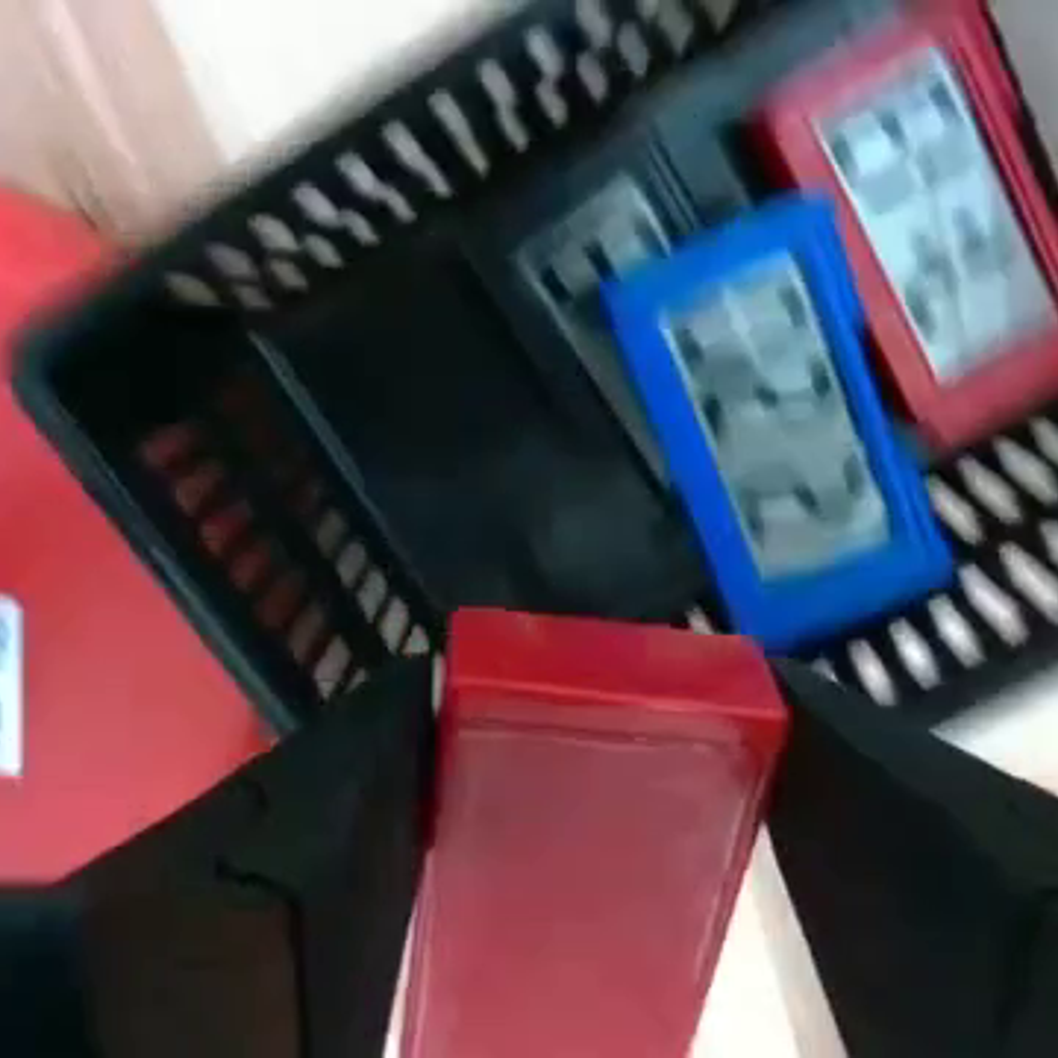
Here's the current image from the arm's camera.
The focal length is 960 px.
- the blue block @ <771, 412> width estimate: 3.3cm
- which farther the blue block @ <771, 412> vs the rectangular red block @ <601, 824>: the blue block
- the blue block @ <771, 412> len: 6.6cm
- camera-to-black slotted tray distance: 16.6cm
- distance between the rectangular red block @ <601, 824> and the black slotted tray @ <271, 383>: 10.4cm
